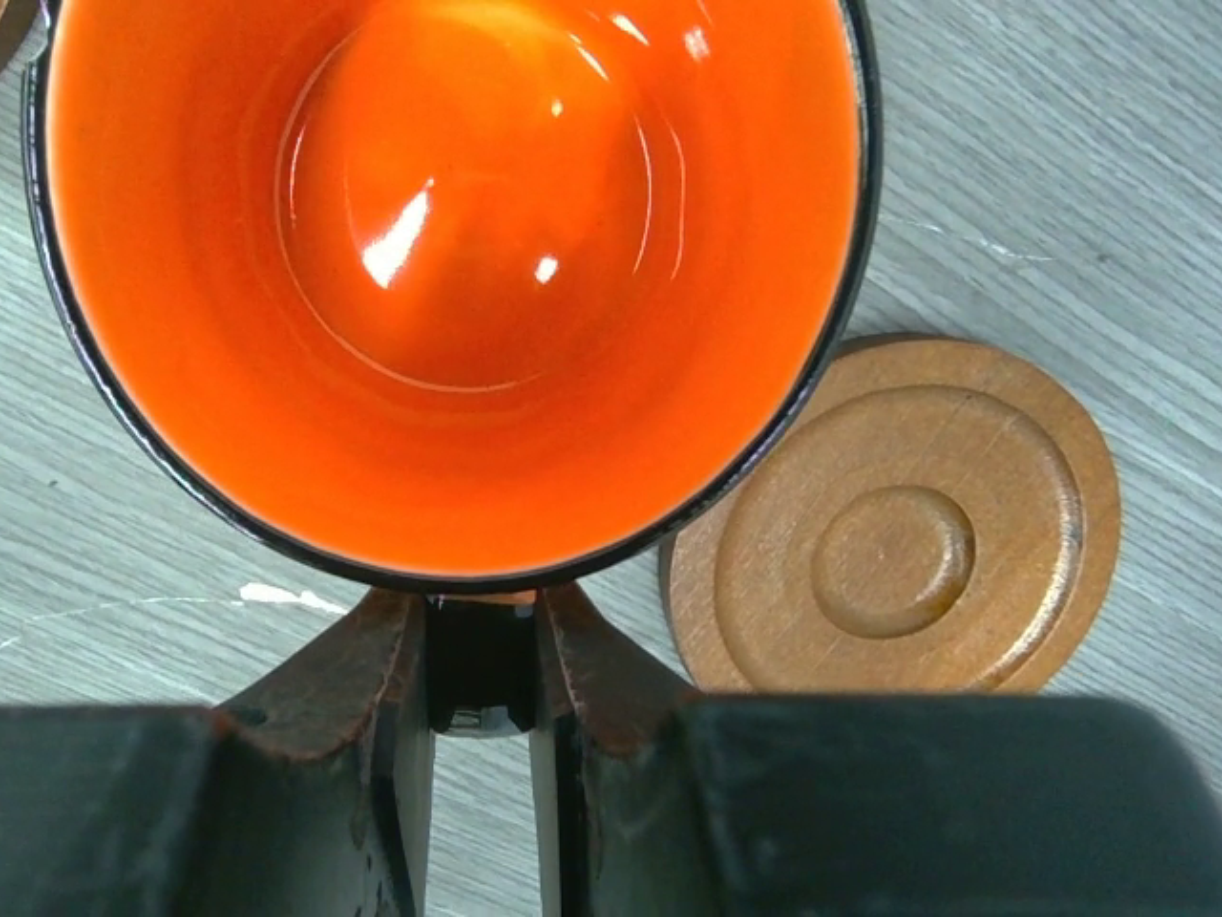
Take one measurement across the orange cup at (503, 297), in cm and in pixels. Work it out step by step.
Physical size: about 8.6 cm
Opposite edges: (56, 297), (852, 297)
Size in the image = 852 - 56 = 796 px
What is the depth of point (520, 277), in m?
0.163
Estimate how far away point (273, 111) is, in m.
0.137
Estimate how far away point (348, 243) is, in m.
0.158
